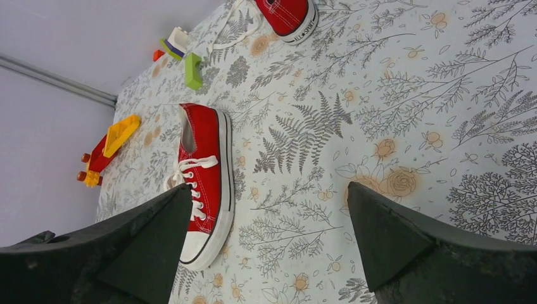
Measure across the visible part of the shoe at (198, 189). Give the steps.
Actual span ≈ 24.8 cm
Edges: (198, 104), (198, 270)
Span in the image = 270 − 104 = 166 px
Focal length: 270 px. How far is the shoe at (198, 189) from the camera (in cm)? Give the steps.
Distance = focal length × actual span ÷ span in the image = 270 × 24.8 ÷ 166 = 40.3 cm
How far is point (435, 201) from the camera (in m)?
0.243
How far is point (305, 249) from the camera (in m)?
0.313
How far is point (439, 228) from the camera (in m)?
0.085
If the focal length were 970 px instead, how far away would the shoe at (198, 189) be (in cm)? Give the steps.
Distance = focal length × actual span ÷ span in the image = 970 × 24.8 ÷ 166 = 144.9 cm
